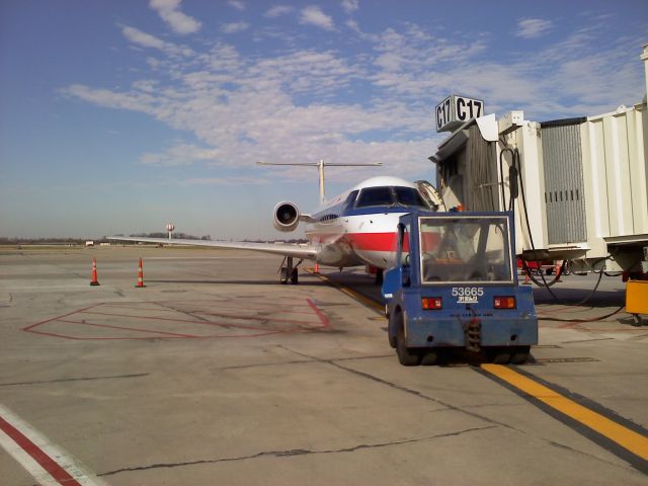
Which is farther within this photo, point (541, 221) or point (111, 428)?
point (541, 221)

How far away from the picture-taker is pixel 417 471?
386 cm

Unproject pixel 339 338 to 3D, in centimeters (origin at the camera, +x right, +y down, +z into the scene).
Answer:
(27, 167, 957)

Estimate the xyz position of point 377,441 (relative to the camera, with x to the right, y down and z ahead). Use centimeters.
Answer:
(43, 161, 443)

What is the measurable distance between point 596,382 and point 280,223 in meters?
18.3

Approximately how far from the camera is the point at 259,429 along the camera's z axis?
15.6 feet

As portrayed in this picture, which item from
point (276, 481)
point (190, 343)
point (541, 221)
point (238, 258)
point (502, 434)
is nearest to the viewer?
point (276, 481)

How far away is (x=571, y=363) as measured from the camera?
23.9 feet

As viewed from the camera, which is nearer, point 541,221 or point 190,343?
point 190,343

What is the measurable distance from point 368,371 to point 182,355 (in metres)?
2.85

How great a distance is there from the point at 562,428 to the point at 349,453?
191 centimetres

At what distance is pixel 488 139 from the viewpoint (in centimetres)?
1166

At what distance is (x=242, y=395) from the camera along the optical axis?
5.86 m

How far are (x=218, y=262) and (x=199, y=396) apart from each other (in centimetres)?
4029

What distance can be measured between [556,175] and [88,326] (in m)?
9.99

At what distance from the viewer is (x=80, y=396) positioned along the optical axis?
5.89 m

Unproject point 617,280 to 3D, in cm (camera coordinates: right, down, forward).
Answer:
(1173, 152, 2194)

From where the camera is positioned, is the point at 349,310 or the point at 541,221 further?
the point at 349,310

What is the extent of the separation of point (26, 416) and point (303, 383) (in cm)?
282

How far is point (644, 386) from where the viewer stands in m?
6.04

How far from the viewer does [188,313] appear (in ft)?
42.3

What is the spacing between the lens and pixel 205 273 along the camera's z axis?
28.8 m

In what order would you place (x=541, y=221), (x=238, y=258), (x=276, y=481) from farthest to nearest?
(x=238, y=258) → (x=541, y=221) → (x=276, y=481)
